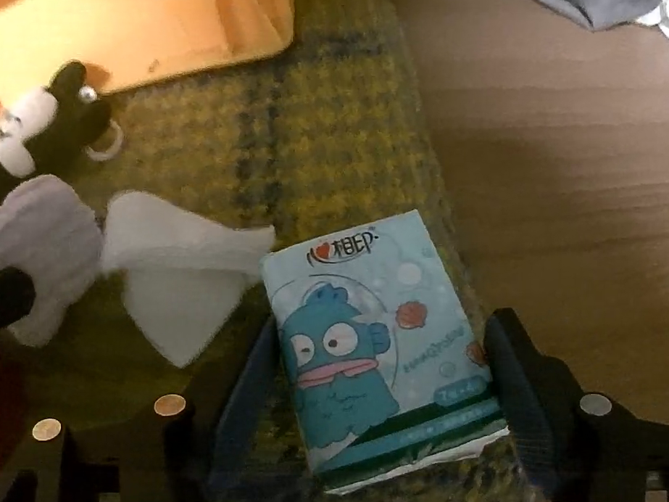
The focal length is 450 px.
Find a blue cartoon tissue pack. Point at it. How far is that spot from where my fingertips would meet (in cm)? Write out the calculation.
Where the fingertips would meet: pixel (384, 322), depth ≈ 12.9 cm
Blue cartoon tissue pack: pixel (383, 359), depth ≈ 10.4 cm
Forward = object depth − fingertip depth = 10.4 − 12.9 = -2.5 cm
Right of the fingertips ≈ 0.0 cm
Down from the fingertips ≈ 0.2 cm
Distance = √(forward² + right² + down²) = √((-2.5)² + 0.0² + 0.2²) = 2.5 cm
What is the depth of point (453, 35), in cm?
30.5
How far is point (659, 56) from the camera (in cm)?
29.0
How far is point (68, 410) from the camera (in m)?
0.138
